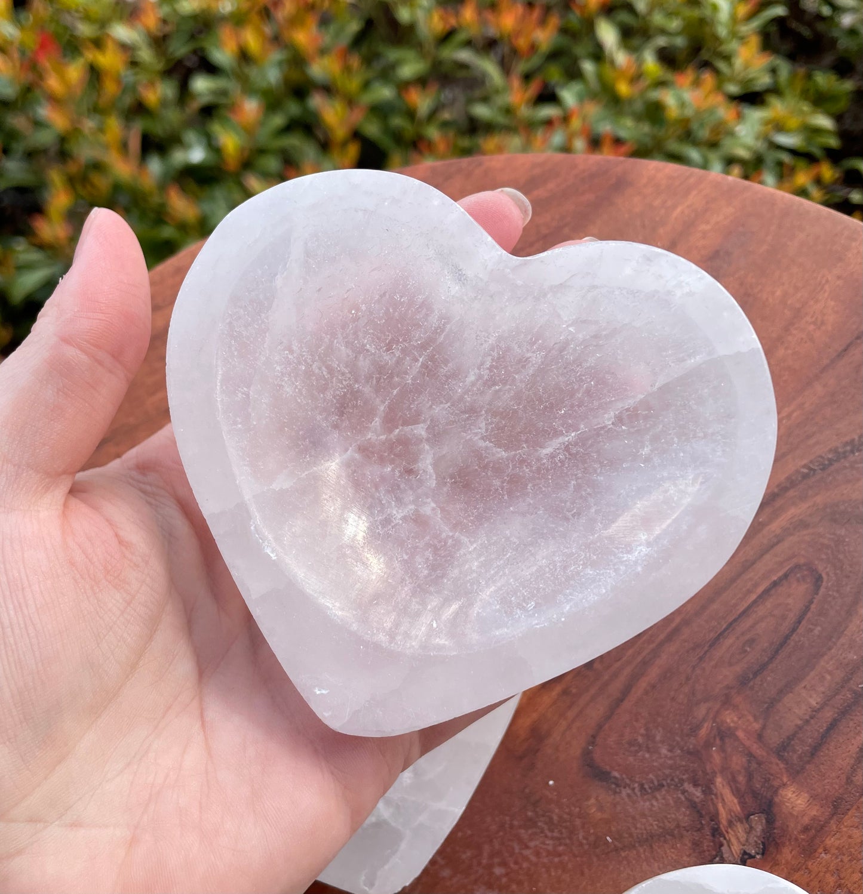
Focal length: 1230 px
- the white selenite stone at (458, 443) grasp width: 112 mm
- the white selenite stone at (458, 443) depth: 235 mm
